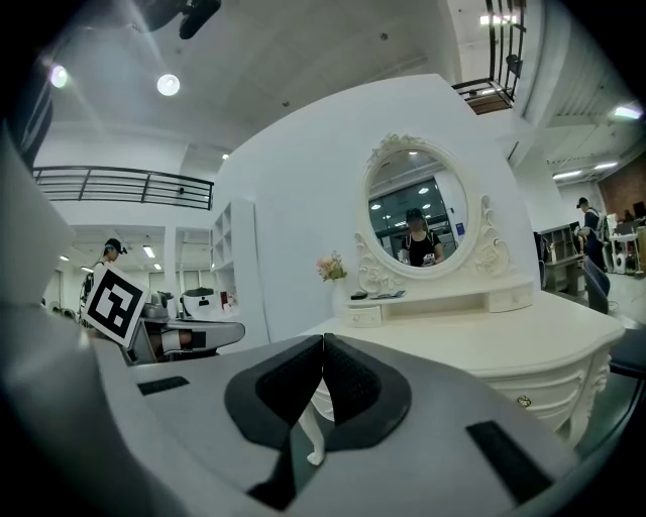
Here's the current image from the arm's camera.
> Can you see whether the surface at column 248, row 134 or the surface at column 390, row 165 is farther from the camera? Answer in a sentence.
The surface at column 248, row 134 is further.
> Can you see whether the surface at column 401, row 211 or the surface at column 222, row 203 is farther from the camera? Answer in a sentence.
The surface at column 222, row 203 is further.
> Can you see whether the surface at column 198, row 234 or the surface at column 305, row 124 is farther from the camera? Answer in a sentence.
The surface at column 198, row 234 is further.
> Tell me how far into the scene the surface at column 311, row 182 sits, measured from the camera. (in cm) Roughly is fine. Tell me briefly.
Somewhere near 99 centimetres.
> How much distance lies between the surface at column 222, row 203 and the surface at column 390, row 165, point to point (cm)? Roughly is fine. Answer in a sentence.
It's about 264 centimetres.
